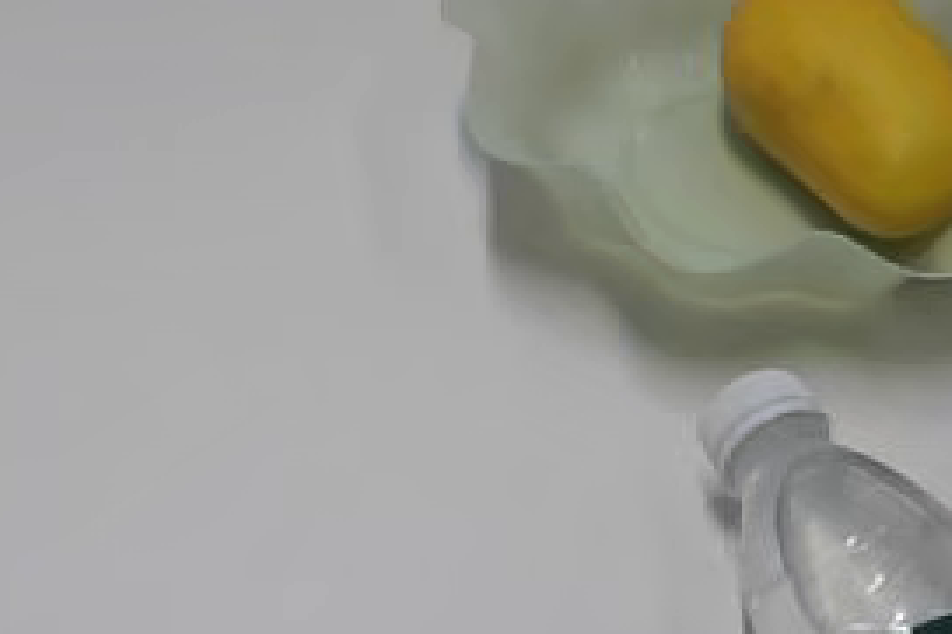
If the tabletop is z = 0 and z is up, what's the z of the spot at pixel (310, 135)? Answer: around 0.0 in
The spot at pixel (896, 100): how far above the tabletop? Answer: around 1.9 in
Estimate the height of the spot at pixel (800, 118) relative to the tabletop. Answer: around 1.3 in
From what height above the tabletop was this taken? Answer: around 13.8 in
